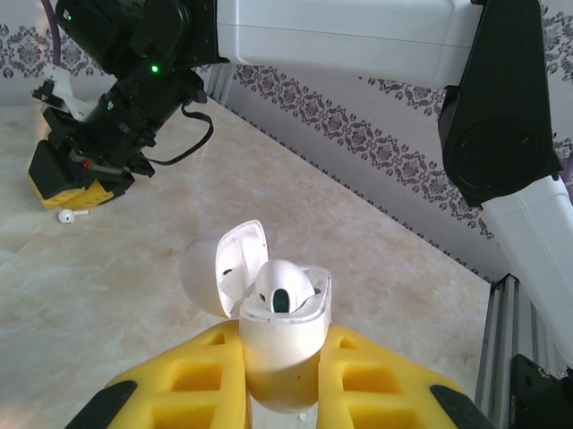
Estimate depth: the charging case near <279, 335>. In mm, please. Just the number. 74
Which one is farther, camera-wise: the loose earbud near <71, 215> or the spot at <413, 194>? spot at <413, 194>
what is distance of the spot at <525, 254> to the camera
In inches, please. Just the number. 10.5
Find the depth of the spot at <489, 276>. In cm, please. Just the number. 65.7
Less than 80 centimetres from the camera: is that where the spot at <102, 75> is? yes
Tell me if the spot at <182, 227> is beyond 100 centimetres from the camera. no
